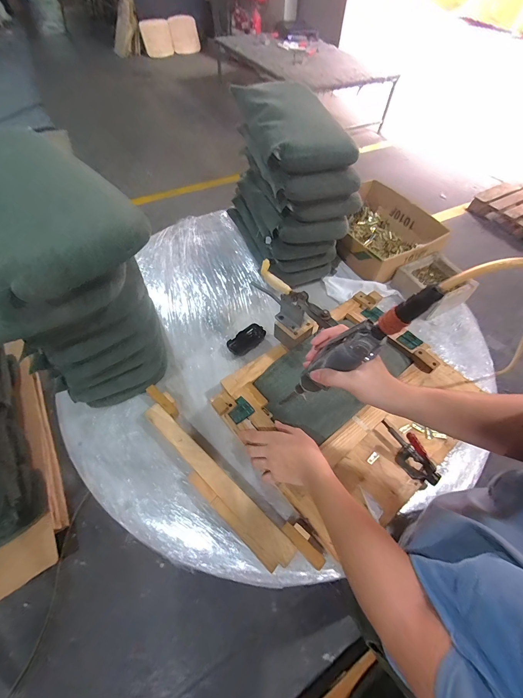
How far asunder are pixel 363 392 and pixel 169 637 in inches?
52.16

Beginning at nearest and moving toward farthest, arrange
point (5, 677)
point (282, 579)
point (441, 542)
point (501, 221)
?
point (441, 542) < point (282, 579) < point (5, 677) < point (501, 221)

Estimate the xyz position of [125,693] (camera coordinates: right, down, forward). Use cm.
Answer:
(-46.3, 116.9, 101.1)

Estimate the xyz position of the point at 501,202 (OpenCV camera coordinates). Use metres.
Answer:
(1.746, -1.067, 2.167)

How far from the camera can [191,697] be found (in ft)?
3.313

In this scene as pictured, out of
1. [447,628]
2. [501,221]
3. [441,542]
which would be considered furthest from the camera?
[501,221]

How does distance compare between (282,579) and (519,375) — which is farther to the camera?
(519,375)

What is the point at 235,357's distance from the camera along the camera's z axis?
779mm

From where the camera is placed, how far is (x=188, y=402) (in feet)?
2.317

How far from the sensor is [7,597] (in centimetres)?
102.6

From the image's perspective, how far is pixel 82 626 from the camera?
3.542 ft

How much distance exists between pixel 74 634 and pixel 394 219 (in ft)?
6.128

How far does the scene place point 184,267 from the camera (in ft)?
3.189

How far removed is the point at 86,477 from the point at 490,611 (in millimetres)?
674

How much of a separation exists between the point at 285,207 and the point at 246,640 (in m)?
1.513

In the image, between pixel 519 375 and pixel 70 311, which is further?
pixel 519 375

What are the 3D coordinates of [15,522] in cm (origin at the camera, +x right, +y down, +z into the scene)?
(-82.9, 58.3, 99.8)

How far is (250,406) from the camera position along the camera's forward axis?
0.644m

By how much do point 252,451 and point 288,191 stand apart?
0.568 meters

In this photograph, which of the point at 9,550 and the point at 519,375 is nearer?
the point at 9,550

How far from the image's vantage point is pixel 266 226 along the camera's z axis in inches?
31.63

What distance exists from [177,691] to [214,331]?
4.080ft

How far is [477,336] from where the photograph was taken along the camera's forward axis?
0.823 meters
